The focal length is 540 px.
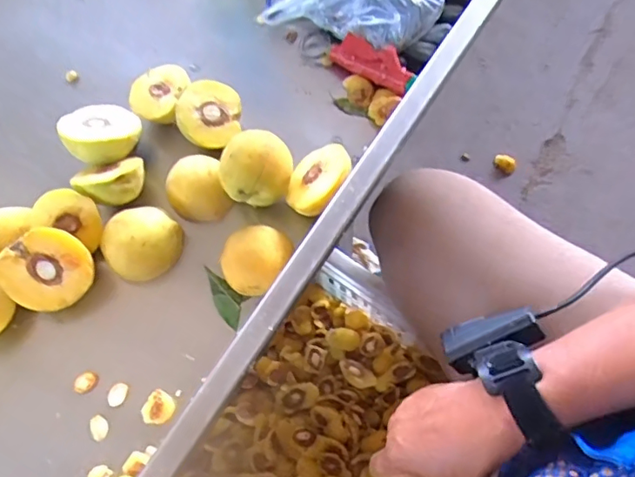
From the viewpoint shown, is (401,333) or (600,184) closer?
(401,333)

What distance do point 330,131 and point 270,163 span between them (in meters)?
0.10

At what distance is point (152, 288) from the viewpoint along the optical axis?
1.540 ft

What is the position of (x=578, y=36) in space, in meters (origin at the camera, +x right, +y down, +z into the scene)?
(0.532, -0.412, 1.096)

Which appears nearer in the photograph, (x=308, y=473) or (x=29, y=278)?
(x=29, y=278)

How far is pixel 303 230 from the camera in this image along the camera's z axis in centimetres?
49.0

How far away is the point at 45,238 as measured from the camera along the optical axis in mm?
439

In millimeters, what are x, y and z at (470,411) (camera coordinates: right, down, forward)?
(97, 110, 342)

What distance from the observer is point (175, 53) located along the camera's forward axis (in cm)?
57.2

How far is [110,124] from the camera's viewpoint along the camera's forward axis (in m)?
0.49

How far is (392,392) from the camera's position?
610mm

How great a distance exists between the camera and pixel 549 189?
0.95 m

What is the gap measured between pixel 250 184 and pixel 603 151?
0.77 m

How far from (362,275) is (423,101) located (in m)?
0.21

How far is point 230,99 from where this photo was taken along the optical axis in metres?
0.51

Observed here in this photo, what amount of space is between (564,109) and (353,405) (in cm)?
72.2

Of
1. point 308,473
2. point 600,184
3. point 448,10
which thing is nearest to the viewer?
point 448,10

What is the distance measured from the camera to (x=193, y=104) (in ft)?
1.60

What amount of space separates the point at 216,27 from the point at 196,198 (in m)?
0.21

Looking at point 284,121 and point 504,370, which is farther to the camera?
point 284,121

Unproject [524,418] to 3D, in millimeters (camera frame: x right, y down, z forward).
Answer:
(127, 110, 329)

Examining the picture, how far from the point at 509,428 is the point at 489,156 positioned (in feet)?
2.38

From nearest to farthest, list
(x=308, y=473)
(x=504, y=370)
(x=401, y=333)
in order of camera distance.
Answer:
(x=504, y=370)
(x=308, y=473)
(x=401, y=333)
